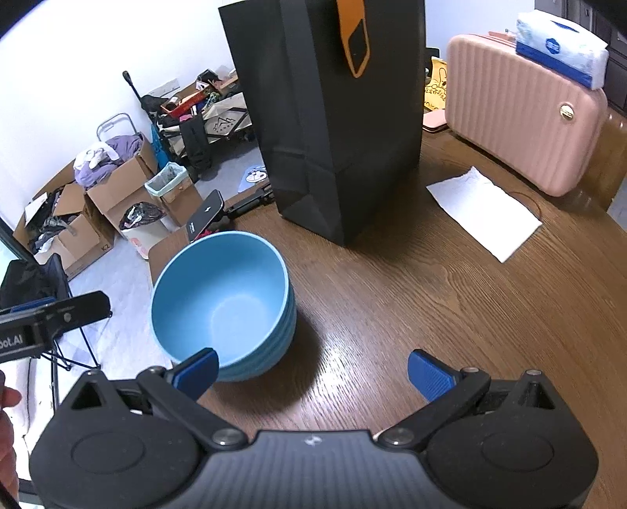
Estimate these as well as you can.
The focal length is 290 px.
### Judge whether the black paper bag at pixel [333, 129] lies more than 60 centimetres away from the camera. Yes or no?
no

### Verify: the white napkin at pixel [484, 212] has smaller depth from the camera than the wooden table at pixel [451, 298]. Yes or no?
no

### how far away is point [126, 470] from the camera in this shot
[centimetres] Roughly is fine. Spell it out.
four centimetres

